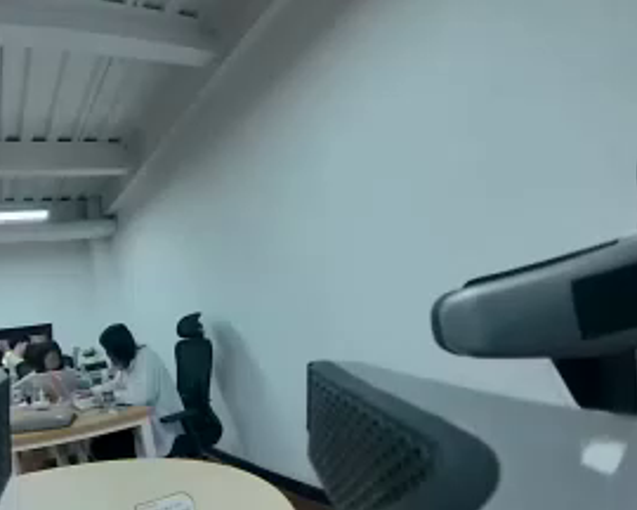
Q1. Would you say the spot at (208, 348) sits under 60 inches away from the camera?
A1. no

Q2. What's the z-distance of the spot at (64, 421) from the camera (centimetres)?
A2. 130.9 centimetres

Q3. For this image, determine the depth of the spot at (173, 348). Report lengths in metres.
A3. 2.932 metres

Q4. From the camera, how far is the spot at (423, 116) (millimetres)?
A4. 1346 millimetres

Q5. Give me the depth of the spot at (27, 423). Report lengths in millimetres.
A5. 1204 millimetres

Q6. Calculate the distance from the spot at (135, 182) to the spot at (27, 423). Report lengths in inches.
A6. 89.8 inches

